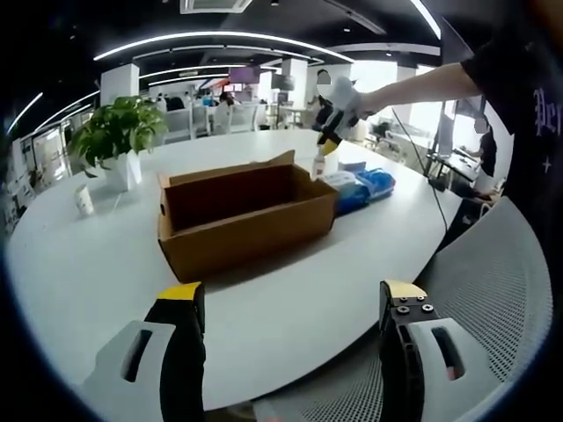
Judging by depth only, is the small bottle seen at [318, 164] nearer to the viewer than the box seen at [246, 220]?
no
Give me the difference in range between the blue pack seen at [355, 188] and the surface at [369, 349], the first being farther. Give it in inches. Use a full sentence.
With the surface at [369, 349] set to zero depth, the blue pack seen at [355, 188] sits at 9.9 inches.
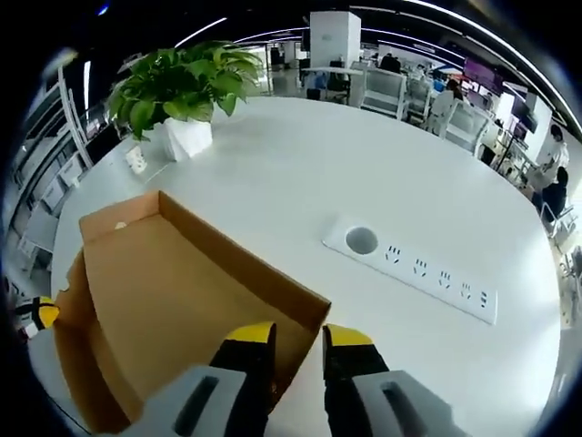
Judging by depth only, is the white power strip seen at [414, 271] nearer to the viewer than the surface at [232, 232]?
yes
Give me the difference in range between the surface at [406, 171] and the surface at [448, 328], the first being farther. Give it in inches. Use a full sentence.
With the surface at [448, 328] set to zero depth, the surface at [406, 171] sits at 6.9 inches.
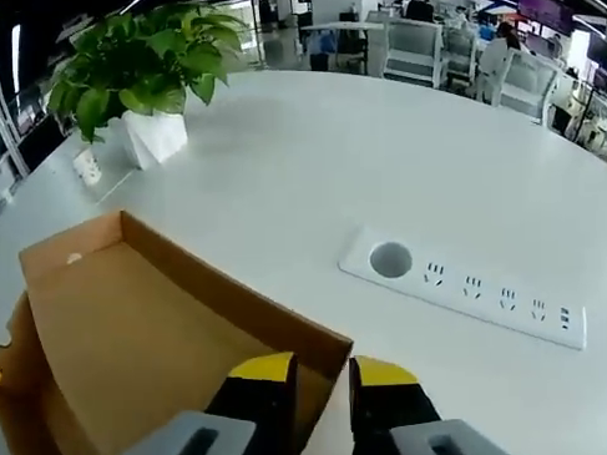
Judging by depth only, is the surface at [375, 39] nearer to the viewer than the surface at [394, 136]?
no
